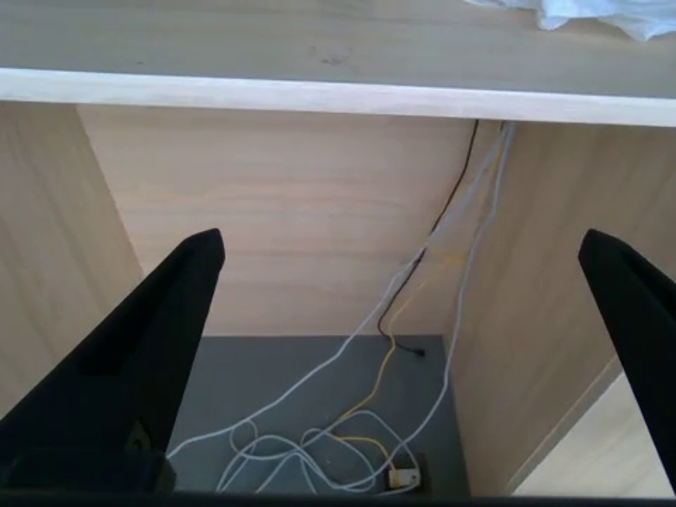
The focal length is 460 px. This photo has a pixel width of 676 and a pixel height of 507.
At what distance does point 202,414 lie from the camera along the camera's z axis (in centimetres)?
109.4

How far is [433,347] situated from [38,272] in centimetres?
87.2

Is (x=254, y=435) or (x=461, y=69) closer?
(x=461, y=69)

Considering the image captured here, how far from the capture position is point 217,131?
0.815 metres

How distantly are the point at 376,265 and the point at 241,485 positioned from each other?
1.867ft

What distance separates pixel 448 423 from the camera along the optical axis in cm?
108.4

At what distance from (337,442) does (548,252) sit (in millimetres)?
666

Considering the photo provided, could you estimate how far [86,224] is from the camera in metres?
0.818

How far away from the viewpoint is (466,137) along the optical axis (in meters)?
0.816

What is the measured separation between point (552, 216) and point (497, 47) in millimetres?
411

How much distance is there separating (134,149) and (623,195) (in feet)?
2.511

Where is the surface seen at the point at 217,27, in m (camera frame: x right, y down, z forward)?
(-0.078, -0.146, 0.308)

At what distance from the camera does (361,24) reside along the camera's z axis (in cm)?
31.5

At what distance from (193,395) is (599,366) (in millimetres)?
914

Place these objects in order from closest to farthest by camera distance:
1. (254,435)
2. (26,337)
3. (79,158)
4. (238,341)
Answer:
(26,337), (79,158), (254,435), (238,341)

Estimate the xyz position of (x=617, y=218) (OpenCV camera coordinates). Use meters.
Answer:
(0.318, -0.039, 0.504)

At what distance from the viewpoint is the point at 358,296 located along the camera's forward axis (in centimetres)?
113.1

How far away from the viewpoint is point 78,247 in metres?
0.795

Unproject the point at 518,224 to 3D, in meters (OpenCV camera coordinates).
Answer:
(0.302, -0.047, 0.754)

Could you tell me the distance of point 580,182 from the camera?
0.575 metres

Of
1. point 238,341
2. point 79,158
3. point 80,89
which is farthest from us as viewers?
point 238,341

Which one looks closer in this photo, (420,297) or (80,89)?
(80,89)

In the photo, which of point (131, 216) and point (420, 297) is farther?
point (420, 297)
